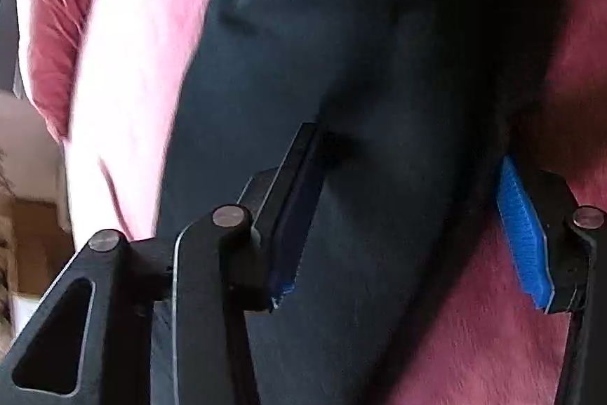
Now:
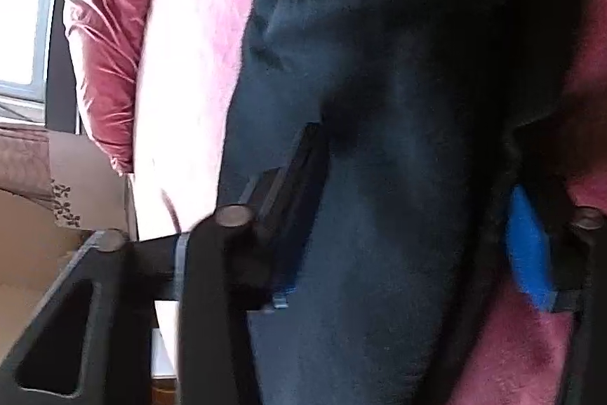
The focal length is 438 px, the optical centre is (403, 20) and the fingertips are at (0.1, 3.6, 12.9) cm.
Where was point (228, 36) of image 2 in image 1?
[185, 5]
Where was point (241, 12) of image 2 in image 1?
out of view
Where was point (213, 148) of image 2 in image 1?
[163, 118]
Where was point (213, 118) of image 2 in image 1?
[164, 87]
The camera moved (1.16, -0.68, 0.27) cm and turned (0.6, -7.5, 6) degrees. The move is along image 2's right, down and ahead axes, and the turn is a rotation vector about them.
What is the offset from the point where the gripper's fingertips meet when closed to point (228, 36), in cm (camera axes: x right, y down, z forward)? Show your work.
Match in image 1: (185, 5)
Lens distortion: too large to triangulate
Estimated depth ~ 32.1 cm
Right of the camera ~ -13.6 cm
Down from the camera ~ 1.3 cm
Offset = (right, down, depth) - fingertips = (-13.6, 1.3, 32.1) - (0.1, 3.6, 12.9) = (-13.7, -2.3, 19.2) cm
Between the fingers? no
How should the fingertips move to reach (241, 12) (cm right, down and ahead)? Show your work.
Match in image 1: out of view, so can't triangulate
Estimated depth ~ 30.4 cm
Right of the camera ~ -11.8 cm
Down from the camera ~ -0.6 cm
Offset = (right, down, depth) - fingertips = (-11.8, -0.6, 30.4) - (0.1, 3.6, 12.9) = (-11.9, -4.2, 17.5) cm
Between the fingers? no
